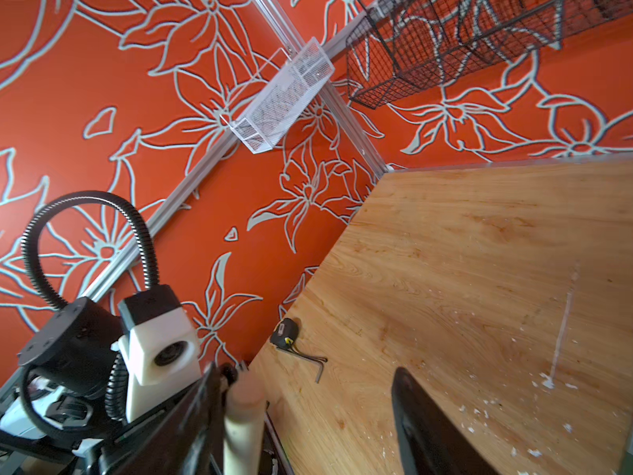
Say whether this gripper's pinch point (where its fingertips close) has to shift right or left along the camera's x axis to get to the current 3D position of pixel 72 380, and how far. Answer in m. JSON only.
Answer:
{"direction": "left", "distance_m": 0.182}

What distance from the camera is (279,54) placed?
724mm

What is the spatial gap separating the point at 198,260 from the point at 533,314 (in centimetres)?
69.3

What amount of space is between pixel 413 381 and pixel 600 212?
52.8 cm

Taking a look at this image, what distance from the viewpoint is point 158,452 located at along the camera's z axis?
6.1 cm

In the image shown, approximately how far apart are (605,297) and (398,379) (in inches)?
17.08

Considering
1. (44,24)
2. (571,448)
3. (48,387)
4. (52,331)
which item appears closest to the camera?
(52,331)

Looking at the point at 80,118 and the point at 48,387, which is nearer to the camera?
the point at 48,387

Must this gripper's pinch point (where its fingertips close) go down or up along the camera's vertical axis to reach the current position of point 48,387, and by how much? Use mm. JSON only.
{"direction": "down", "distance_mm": 75}

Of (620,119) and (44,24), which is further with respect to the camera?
(44,24)

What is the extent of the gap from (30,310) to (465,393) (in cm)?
83.5

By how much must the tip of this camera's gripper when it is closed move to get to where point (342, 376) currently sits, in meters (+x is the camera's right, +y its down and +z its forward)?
(0.056, 0.211, 0.444)

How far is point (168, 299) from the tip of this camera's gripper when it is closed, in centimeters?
12.0

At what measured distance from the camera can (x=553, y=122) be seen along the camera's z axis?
49.9cm

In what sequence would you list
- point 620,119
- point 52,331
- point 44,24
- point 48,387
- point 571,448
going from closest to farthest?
point 52,331, point 48,387, point 571,448, point 620,119, point 44,24

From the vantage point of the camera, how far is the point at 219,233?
28.00 inches

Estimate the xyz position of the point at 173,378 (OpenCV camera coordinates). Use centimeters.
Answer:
(-9.2, 8.4, 16.9)

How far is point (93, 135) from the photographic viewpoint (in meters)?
0.552

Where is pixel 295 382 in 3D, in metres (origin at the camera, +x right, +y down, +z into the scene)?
(-0.049, 0.307, 0.610)

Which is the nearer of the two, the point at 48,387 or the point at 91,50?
the point at 48,387

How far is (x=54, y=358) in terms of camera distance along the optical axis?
190mm

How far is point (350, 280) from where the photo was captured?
696 mm

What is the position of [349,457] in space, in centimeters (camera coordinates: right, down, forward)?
(5.3, 33.2, 44.2)

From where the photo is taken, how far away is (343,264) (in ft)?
2.471

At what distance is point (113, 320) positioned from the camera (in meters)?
0.218

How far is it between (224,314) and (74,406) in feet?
1.791

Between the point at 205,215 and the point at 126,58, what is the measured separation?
362 millimetres
